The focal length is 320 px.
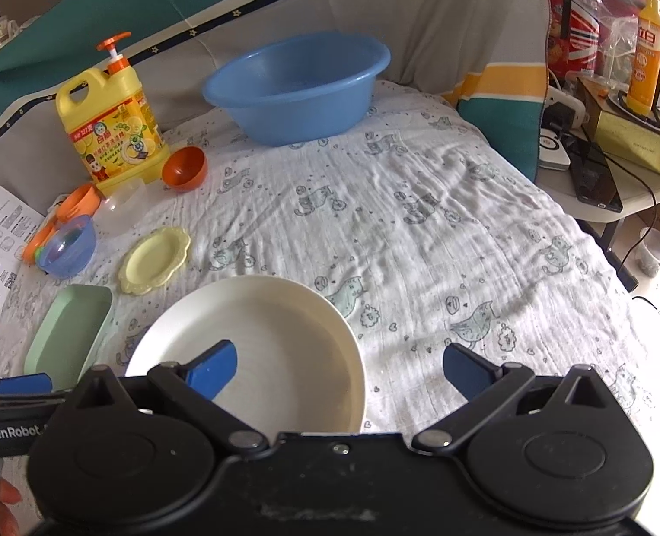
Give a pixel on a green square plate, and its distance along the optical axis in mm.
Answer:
[67, 331], 279 mm

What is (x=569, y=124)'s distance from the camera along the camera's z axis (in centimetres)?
41.0

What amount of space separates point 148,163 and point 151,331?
12.86 inches

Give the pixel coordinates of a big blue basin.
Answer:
(296, 86)

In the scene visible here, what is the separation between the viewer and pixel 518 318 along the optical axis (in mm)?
200

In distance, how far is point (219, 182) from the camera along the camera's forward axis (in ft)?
1.316

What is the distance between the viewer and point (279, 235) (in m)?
0.307

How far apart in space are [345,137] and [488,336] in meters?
0.309

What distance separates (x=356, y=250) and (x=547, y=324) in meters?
0.168

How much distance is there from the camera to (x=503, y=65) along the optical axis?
35.6cm

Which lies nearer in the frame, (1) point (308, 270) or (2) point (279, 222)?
(1) point (308, 270)

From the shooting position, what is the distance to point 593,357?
6.56 inches

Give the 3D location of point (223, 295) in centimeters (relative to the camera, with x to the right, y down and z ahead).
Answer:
(-8.7, 2.2, 25.3)

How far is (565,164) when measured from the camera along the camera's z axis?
355 millimetres

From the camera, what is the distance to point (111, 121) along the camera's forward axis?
1.190ft

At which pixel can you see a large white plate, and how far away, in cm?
(258, 328), 24.0 cm

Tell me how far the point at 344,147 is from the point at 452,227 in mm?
193

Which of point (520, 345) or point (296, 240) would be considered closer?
point (520, 345)

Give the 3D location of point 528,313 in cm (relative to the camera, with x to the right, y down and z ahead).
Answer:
(14.5, 3.4, 20.1)

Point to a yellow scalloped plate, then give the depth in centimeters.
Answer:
(154,258), 32.7 centimeters
